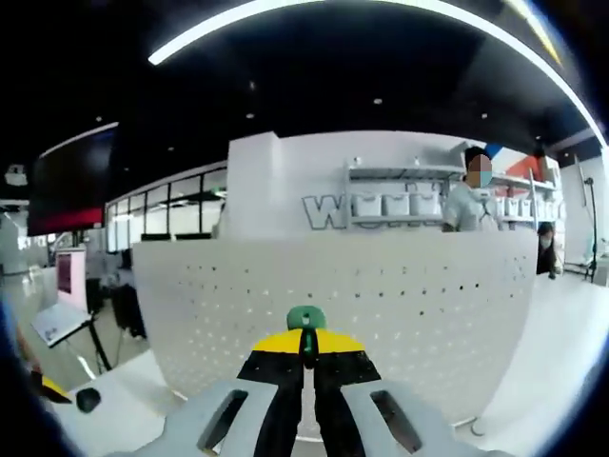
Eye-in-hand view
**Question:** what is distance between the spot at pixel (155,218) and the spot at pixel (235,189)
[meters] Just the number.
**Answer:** 2.95

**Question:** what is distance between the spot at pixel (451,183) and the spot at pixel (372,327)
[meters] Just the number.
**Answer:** 2.97

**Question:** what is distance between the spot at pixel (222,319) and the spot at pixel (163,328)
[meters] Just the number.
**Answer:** 0.17

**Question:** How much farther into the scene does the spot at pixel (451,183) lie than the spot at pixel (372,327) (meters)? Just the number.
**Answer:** 2.07

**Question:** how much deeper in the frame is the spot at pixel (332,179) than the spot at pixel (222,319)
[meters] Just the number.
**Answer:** 2.42

